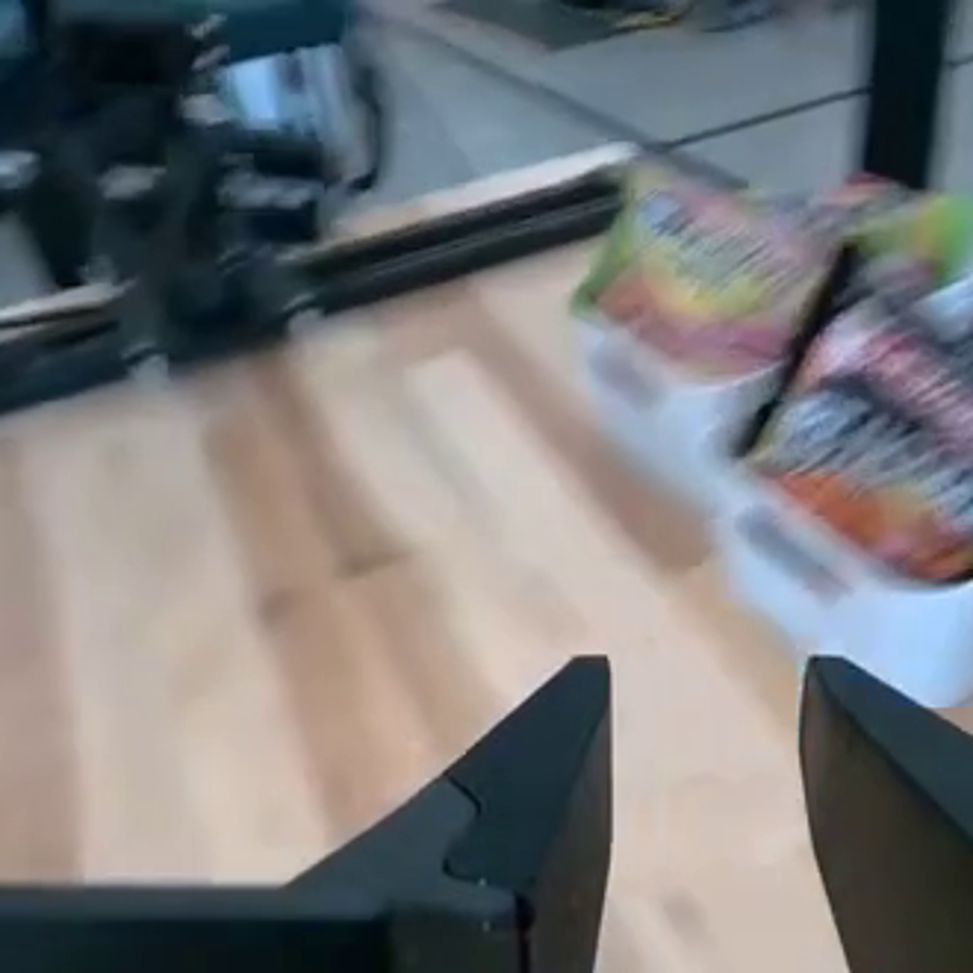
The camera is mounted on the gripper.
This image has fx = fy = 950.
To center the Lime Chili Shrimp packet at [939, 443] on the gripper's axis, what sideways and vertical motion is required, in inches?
It's 4.4 inches right and 1.6 inches down.
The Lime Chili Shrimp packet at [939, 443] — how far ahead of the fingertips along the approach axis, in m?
0.257 metres ahead.
